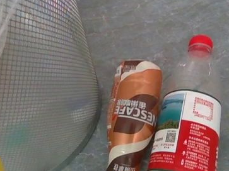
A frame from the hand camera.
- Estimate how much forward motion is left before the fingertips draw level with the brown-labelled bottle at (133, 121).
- Depth-wise, along the approach, the brown-labelled bottle at (133, 121) lies in front of the fingers by 14.5cm.
